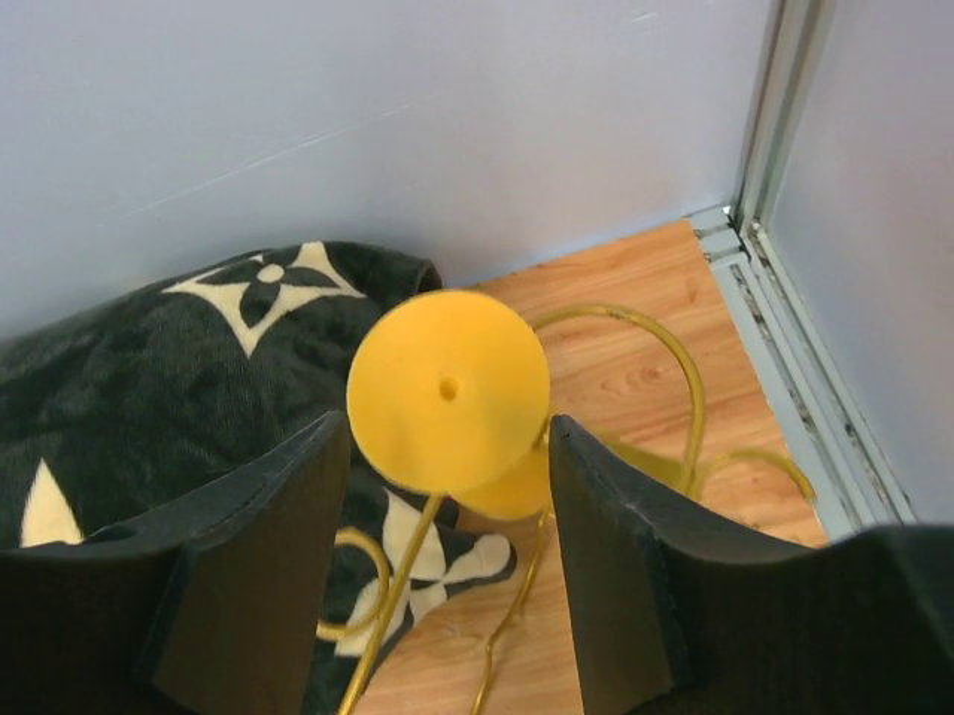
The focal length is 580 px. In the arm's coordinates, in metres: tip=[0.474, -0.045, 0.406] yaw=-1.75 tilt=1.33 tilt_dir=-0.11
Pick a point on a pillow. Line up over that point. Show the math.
Pillow: at (151, 393)
Going straight down, the gripper lands at: (497, 478)
Gap right in the picture: about -0.255 m
Gap up in the picture: about 0.095 m
Picture right, in the arm's axes = (cos(yaw), sin(yaw)) = (cos(-1.75), sin(-1.75)) = (-0.178, -0.984)
Picture up, in the arm's axes = (-sin(yaw), cos(yaw)) = (0.984, -0.178)
Move = gap right * picture right + gap up * picture up = -0.255 * (-0.178, -0.984) + 0.095 * (0.984, -0.178) = (0.139, 0.234) m
Target = tip + move = (0.474, -0.045) + (0.139, 0.234) = (0.613, 0.189) m
Distance to move = sqrt(0.139^2 + 0.234^2) = 0.272 m
Lined up already (within 0.02 m)? 0.272 >= 0.02, so no
